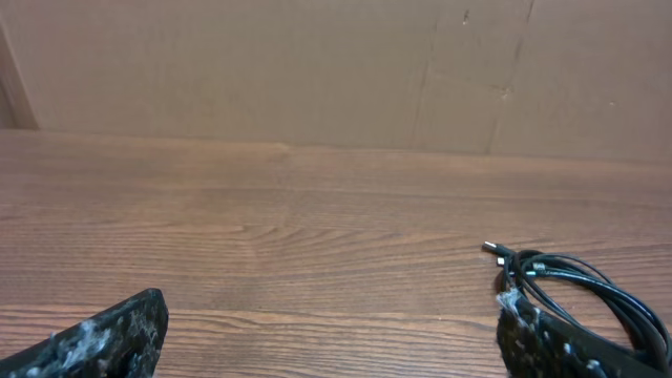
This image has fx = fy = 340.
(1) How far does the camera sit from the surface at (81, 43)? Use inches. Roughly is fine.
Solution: I'd estimate 20 inches.
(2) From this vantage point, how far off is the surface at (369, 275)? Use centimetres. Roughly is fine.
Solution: The camera is 34 centimetres from the surface at (369, 275).
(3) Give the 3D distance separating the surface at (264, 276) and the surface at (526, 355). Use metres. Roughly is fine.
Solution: It's about 0.28 metres.
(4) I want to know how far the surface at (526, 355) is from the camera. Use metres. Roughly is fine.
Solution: It's 0.08 metres away.
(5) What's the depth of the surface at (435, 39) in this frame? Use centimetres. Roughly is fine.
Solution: Depth: 53 centimetres.
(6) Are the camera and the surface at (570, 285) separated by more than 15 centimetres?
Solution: Yes
